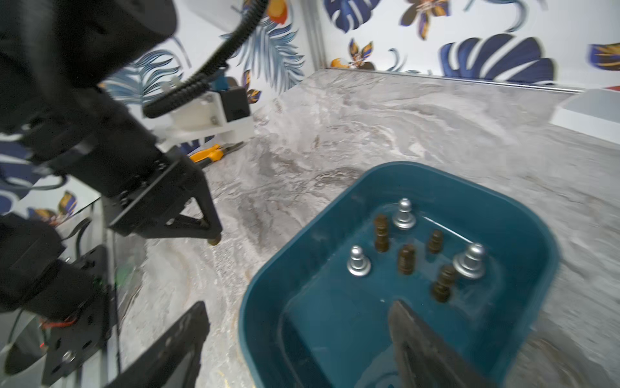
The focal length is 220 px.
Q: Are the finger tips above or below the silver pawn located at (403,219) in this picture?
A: below
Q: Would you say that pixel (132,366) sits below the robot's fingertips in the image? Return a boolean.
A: true
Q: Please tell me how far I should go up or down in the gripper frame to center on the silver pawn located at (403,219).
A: down by 58 mm
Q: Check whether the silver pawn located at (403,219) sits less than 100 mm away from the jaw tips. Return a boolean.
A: false
